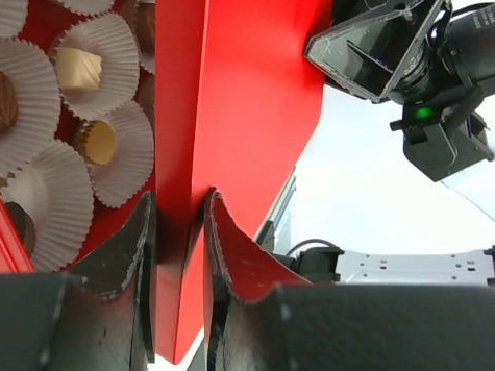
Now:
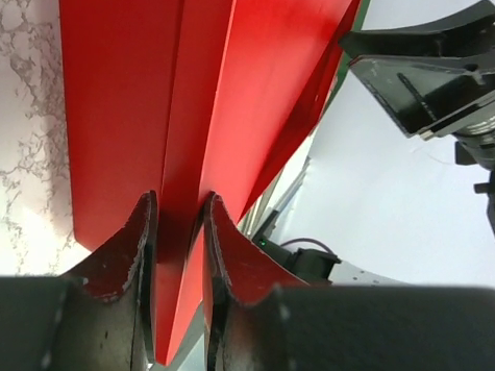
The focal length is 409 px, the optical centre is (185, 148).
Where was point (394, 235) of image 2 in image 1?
[403, 212]
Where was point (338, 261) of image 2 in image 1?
[341, 252]
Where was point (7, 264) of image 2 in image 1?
out of view
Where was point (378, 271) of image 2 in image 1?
[403, 255]
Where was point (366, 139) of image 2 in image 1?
[339, 125]
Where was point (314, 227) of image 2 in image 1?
[323, 229]
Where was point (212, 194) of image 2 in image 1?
on the gripper
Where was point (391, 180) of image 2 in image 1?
[378, 158]
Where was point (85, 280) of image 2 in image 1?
on the gripper
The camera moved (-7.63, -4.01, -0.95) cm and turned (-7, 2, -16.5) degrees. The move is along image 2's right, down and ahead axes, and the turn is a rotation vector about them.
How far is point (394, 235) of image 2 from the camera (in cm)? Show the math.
In image 1: (403, 212)
Lens distortion: small
Without the rotation = (403, 212) rotated by (7, -2, 16.5) degrees = (362, 216)
Disparity in x = 362 - 394 = -32 px
Pixels from centre = 362 - 185 = 177 px
Depth = (focal length · move right - pixels from centre · move ahead) / disparity = (409 · (-7.63) - 177 · (-0.95)) / (-32) = (-3120.67 - (-168.15)) / (-32) = -2952.52 / (-32) = 92.3 cm
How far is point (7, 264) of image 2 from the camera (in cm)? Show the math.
In image 1: out of view, so can't triangulate
Depth by eye ≈ 18.9 cm
